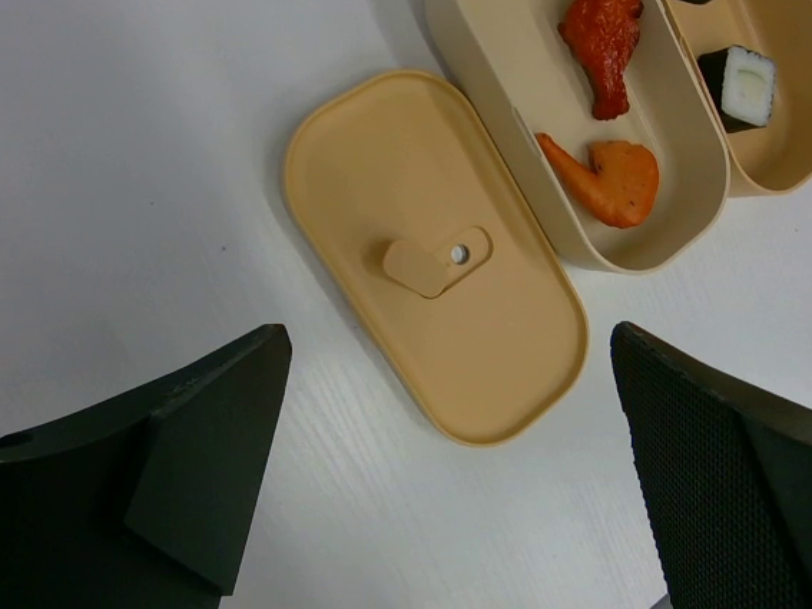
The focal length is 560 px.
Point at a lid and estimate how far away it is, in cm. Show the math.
Location: (403, 194)
Opposite edges: (342, 96), (541, 413)
Size in pixels = sqrt((541 - 342)**2 + (413 - 96)**2) = 374 px
True size ~ 18.7 cm
Depth = focal length * true size / size in pixels = 560 * 18.7 / 374 = 28.0 cm
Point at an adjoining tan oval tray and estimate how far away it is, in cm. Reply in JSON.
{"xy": [772, 17], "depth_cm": 33.4}
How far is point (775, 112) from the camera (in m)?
0.35
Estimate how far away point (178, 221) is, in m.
0.23
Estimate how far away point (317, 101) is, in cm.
25.5
